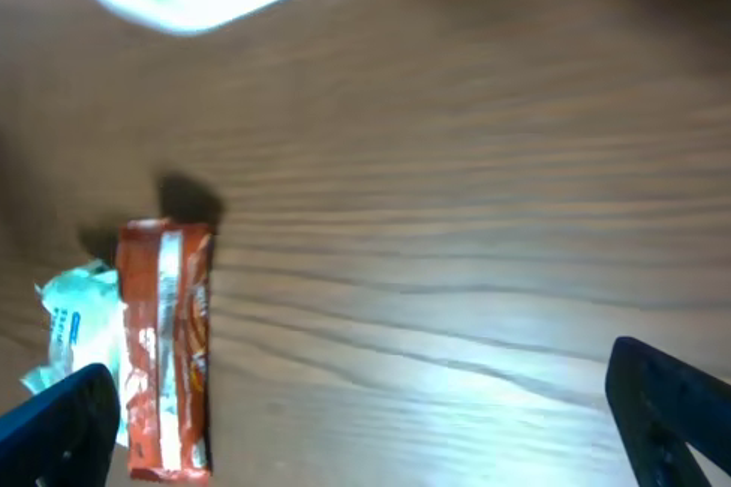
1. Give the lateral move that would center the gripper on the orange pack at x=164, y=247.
left 9.2 centimeters
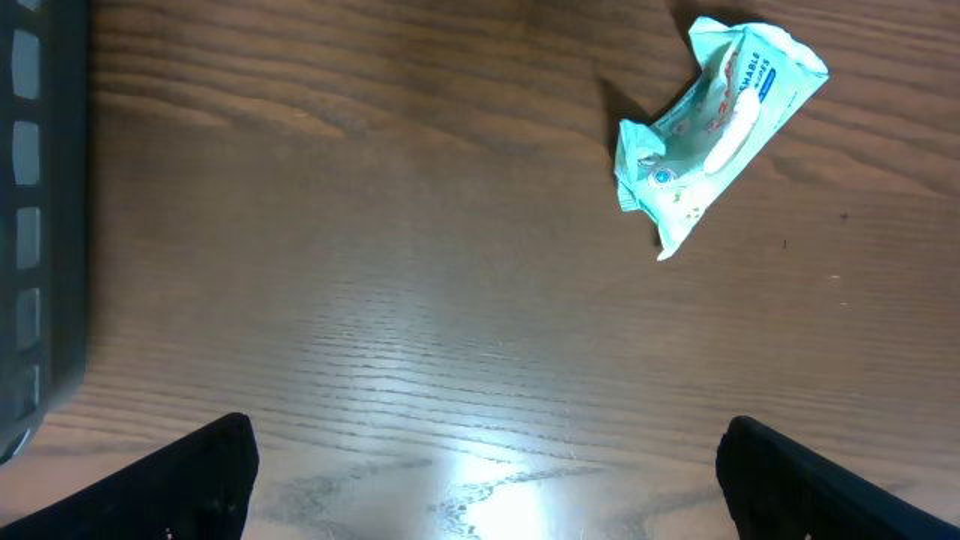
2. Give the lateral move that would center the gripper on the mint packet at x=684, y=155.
right 9.8 centimeters
